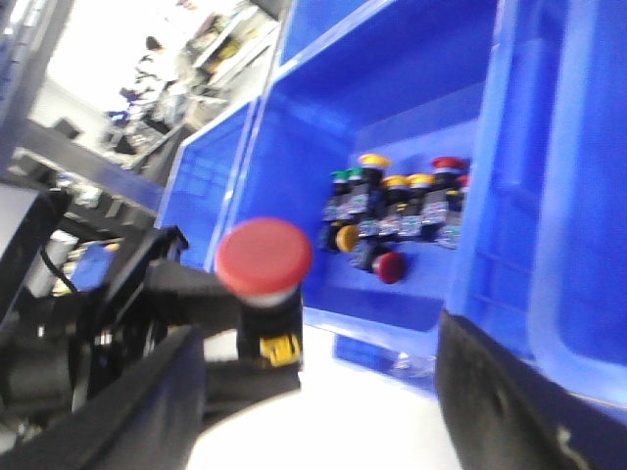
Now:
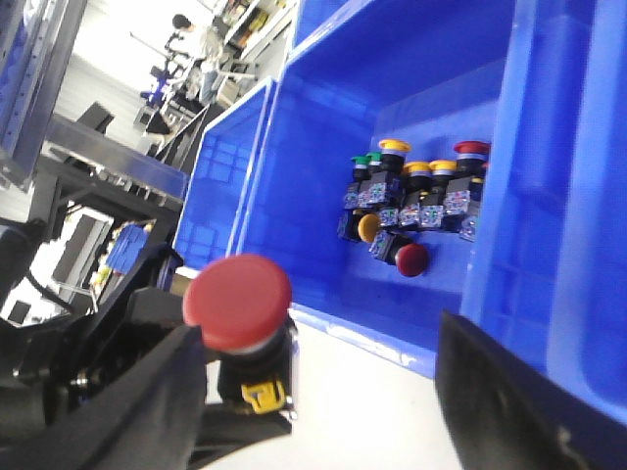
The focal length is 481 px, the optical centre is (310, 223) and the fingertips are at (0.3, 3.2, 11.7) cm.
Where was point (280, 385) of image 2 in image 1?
[295, 340]
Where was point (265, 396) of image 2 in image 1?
[281, 349]
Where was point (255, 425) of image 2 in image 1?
[269, 380]
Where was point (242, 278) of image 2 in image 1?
[268, 236]
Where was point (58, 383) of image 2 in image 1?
[82, 342]
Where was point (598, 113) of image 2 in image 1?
[569, 119]
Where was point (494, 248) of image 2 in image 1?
[477, 237]
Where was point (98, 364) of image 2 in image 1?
[121, 323]
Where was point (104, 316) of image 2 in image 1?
[121, 284]
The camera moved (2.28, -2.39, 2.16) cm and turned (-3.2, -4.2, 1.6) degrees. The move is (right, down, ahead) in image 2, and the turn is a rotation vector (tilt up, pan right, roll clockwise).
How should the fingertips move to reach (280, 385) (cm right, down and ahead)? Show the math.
Same point in image 1: (295, 340)
Lens distortion: small
With the camera's turn undone = (295, 340) rotated by (3.2, 4.2, -1.6) degrees = (333, 312)
Shift in y = 312 - 385 = -73 px
Pixels from centre = 312 - 223 = 89 px
Depth = (focal length * move down - pixels from centre * move ahead) / shift = (481 * (-2.39) - 89 * 2.16) / (-73) = (-1149.59 - 192.24) / (-73) = -1341.83 / (-73) = 18.4 cm
Right of the camera = (x - centre x) * depth / focal length = (280 - 310) * 18.4 / 481 = -1.1 cm
Down from the camera = (y - centre y) * depth / focal length = (385 - 223) * 18.4 / 481 = 6.2 cm
Offset = (right, down, depth) - fingertips = (-1.1, 6.2, 18.4) - (0.3, 3.2, 11.7) = (-1.4, 3.0, 6.7) cm
Between the fingers? no
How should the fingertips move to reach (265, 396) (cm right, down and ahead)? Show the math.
Same point in image 1: (281, 349)
Lens distortion: small
With the camera's turn undone = (281, 349) rotated by (3.2, 4.2, -1.6) degrees = (320, 321)
Shift in y = 321 - 396 = -75 px
Pixels from centre = 321 - 223 = 98 px
Depth = (focal length * move down - pixels from centre * move ahead) / shift = (481 * (-2.39) - 98 * 2.16) / (-75) = (-1149.59 - 211.68) / (-75) = -1361.27 / (-75) = 18.2 cm
Right of the camera = (x - centre x) * depth / focal length = (265 - 310) * 18.2 / 481 = -1.7 cm
Down from the camera = (y - centre y) * depth / focal length = (396 - 223) * 18.2 / 481 = 6.5 cm
Offset = (right, down, depth) - fingertips = (-1.7, 6.5, 18.2) - (0.3, 3.2, 11.7) = (-2.0, 3.3, 6.5) cm
Between the fingers? no
